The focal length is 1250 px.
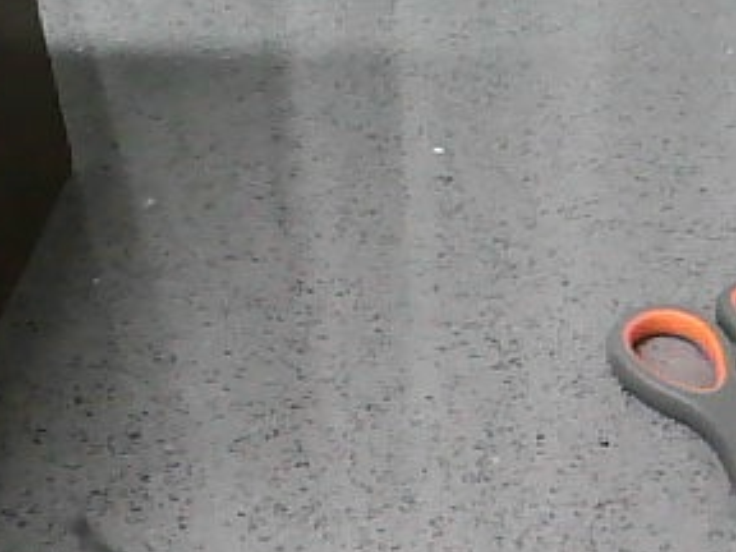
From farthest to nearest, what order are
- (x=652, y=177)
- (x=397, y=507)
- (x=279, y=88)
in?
(x=279, y=88) > (x=652, y=177) > (x=397, y=507)

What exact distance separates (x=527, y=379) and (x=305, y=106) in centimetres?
20.1

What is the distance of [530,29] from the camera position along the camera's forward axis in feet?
2.004

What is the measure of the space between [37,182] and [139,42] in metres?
0.152

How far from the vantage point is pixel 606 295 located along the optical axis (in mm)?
447

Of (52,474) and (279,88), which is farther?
(279,88)

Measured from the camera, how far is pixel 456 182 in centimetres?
50.9

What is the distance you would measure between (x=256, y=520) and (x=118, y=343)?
0.317 ft

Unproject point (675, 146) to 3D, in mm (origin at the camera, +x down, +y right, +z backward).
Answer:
(-55, 131, -523)

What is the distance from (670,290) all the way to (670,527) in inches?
4.46

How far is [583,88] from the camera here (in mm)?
564

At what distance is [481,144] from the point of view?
531mm

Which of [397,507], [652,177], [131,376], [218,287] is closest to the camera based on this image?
[397,507]

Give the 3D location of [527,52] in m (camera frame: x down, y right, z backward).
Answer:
(-0.107, 0.076, -0.595)

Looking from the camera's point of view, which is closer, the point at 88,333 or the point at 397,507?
the point at 397,507

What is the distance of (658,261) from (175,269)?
0.179 meters

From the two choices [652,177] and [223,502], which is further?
[652,177]

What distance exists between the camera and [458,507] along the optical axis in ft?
1.217

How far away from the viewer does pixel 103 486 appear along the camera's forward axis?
386mm

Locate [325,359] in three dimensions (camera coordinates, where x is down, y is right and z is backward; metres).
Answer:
(0.028, -0.014, -0.427)

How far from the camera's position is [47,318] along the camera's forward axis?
450 mm

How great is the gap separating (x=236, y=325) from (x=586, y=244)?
5.31 inches

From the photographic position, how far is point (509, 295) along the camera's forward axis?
450 millimetres
